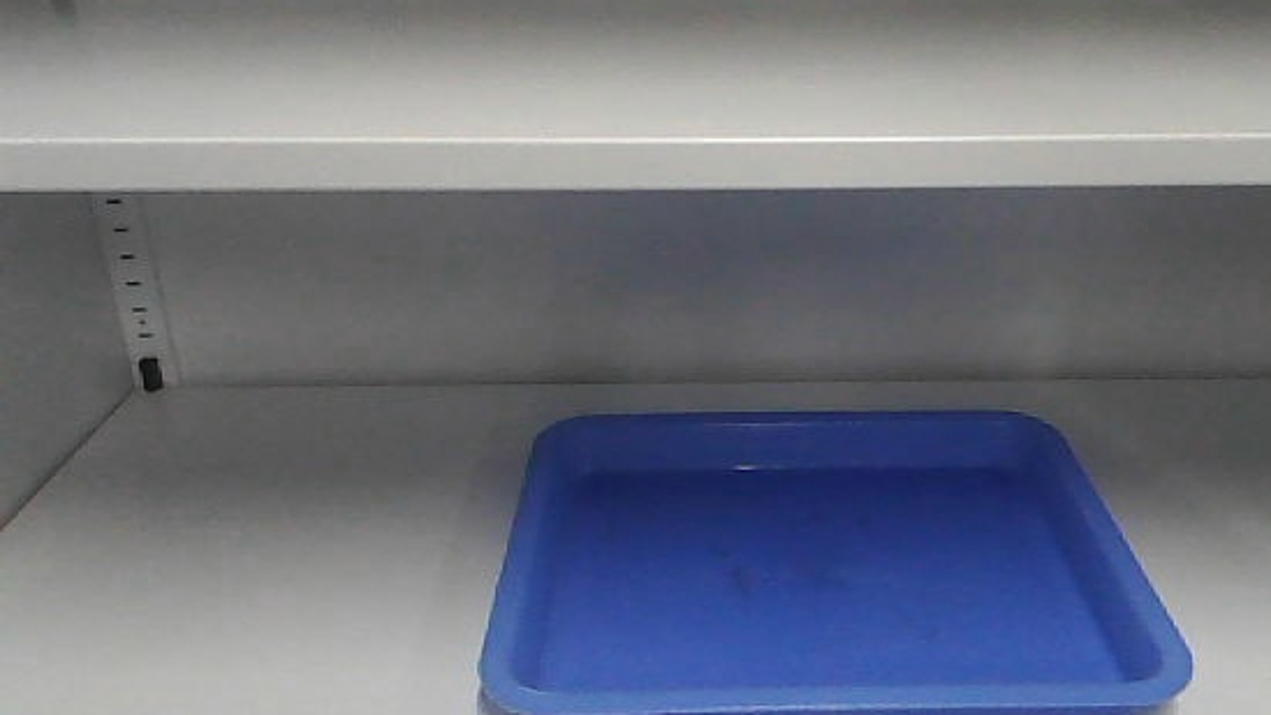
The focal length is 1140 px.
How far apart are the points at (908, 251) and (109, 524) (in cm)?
54.8
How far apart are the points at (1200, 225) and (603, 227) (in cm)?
43.2
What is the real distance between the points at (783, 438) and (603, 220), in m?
0.21
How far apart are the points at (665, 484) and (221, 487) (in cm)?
28.1
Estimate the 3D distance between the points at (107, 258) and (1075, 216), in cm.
67.9
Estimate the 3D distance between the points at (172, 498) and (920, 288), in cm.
52.1
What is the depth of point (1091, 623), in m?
0.59
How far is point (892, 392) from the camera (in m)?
0.83
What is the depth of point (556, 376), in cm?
85.4
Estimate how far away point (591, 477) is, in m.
0.72
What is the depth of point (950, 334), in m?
0.85
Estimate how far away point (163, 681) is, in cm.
55.9
